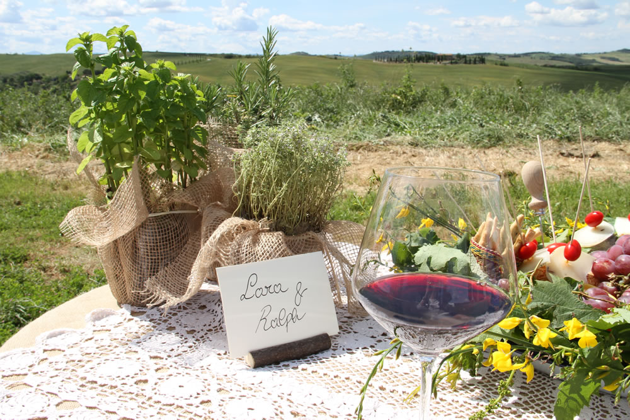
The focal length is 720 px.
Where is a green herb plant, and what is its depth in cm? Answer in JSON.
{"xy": [135, 111], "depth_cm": 90.0}
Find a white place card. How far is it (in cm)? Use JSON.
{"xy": [276, 302], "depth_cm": 85.6}
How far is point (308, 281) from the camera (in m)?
0.878
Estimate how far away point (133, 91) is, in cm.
86.5
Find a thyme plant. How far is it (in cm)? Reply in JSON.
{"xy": [288, 177], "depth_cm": 87.4}
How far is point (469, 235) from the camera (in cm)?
61.3
